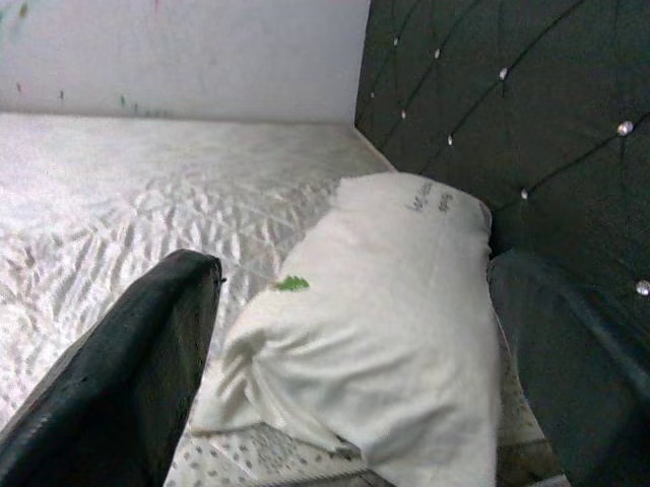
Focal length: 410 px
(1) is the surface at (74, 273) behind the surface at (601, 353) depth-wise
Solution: yes
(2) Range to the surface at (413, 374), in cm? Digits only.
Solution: 43.0
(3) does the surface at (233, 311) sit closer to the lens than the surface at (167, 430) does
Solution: no
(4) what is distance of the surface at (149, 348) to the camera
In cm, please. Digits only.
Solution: 6.4
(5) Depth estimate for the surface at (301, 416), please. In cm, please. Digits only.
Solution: 47.4
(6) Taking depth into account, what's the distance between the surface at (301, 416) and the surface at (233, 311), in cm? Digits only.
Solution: 22.6
